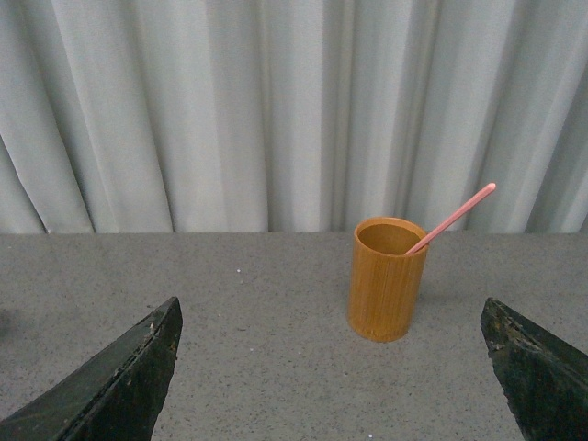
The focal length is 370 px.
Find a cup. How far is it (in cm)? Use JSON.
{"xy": [384, 276], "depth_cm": 38.7}
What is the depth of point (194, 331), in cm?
45.4
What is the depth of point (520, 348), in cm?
8.4
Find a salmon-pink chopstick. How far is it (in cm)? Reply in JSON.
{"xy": [491, 187], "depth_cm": 32.6}
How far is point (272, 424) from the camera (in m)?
0.35
